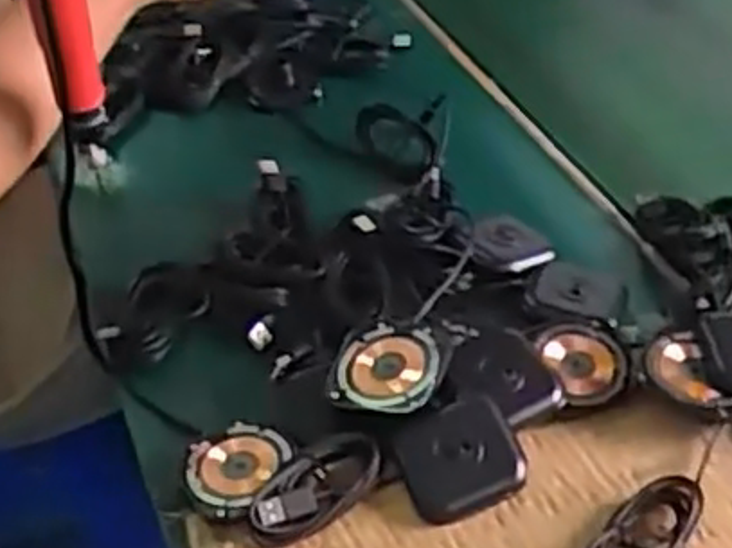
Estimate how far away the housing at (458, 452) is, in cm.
54.9
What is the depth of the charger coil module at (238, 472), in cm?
56.5
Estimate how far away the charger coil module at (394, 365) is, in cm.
57.4
